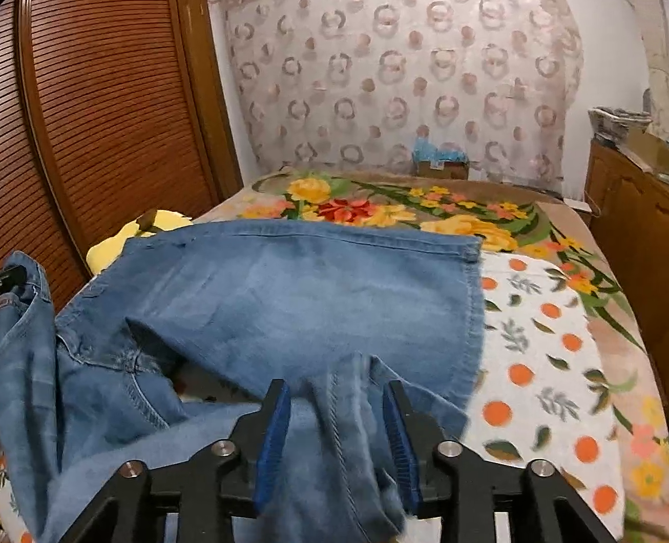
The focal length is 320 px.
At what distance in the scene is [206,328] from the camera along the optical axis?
22.5 cm

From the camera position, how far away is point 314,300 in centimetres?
29.0

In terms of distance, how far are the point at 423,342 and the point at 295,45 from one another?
6.996 feet

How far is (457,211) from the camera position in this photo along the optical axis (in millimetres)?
1060

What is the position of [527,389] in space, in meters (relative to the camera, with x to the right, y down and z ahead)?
(0.139, 0.080, 0.188)

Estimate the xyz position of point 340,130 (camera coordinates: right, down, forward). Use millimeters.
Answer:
(38, -926, 1953)

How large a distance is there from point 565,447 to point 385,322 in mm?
172

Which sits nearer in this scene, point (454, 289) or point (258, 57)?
point (454, 289)

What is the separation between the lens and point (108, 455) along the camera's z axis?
0.140 metres

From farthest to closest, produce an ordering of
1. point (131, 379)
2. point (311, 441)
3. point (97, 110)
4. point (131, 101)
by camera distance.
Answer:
point (131, 101) > point (97, 110) > point (131, 379) > point (311, 441)

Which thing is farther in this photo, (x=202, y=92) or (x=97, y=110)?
(x=202, y=92)

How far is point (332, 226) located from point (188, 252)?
19.7 centimetres

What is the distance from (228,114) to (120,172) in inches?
54.21

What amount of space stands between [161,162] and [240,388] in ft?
3.831

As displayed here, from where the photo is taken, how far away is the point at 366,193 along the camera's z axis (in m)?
1.253

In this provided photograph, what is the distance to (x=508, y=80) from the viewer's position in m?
1.407

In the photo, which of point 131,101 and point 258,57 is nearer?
point 131,101

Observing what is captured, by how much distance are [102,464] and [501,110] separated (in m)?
2.100

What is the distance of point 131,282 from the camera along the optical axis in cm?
36.9

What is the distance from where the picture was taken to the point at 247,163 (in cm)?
226.7

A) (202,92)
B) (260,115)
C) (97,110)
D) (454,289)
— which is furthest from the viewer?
(260,115)

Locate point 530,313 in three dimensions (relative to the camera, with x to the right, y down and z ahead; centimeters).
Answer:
(17.7, 3.3, 24.7)

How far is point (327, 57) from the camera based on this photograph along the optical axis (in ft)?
5.532
